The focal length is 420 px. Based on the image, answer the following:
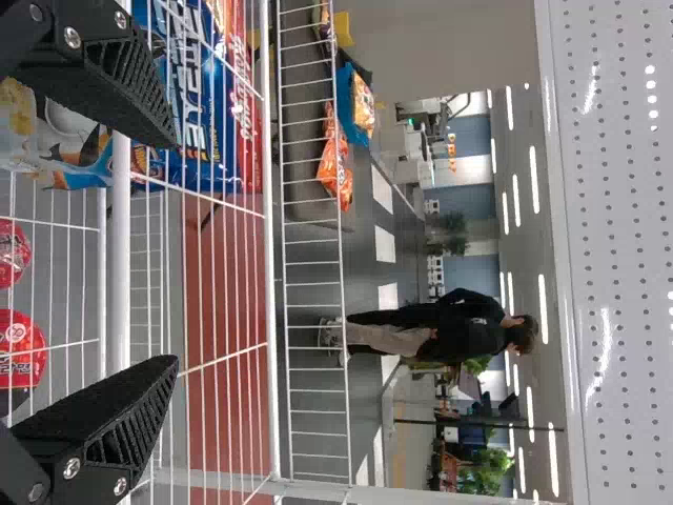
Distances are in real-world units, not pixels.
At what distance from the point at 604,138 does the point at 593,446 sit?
12.86 inches

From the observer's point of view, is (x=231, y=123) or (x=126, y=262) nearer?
(x=126, y=262)

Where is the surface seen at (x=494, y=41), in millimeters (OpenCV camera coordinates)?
(651, -887, 1744)

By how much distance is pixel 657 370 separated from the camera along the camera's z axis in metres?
0.417

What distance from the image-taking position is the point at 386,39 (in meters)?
1.727

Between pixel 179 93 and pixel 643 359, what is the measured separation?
0.576 m

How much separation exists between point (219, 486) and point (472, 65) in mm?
1963

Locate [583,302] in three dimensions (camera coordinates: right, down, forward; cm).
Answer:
(25.7, 5.6, 43.8)

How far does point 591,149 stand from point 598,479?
0.347m

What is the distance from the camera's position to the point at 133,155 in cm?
46.4

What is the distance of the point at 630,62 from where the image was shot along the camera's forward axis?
435 millimetres

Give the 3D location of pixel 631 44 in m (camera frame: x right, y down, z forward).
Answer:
(0.308, -0.218, 0.436)

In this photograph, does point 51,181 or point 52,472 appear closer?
point 52,472

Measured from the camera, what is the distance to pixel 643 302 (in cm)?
42.2

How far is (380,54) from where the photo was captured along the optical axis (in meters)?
1.822

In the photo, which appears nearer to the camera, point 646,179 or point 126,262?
point 126,262

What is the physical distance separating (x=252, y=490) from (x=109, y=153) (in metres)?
0.447

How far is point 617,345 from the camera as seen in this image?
0.428 metres

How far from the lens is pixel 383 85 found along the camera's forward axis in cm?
207.7

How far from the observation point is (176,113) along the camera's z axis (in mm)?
469

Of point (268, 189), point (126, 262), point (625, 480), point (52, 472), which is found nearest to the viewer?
point (52, 472)

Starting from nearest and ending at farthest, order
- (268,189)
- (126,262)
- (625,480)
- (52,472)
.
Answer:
(52,472) < (126,262) < (625,480) < (268,189)

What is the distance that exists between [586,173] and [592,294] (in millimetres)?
130
